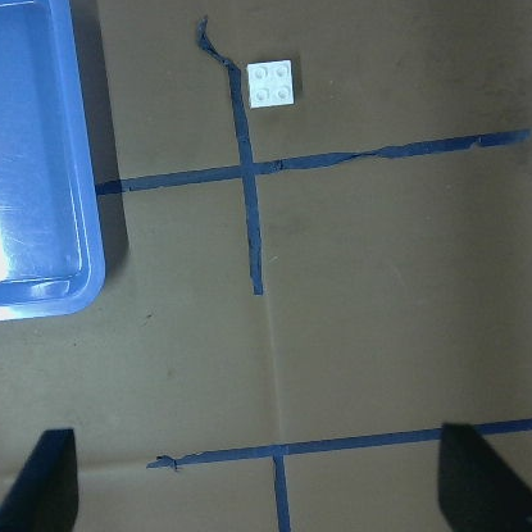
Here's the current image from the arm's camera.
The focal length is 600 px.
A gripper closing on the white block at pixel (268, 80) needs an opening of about 31 millimetres.
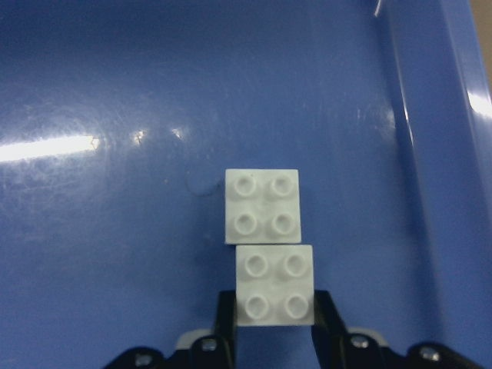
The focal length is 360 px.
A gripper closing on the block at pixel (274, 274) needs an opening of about 31 millimetres.
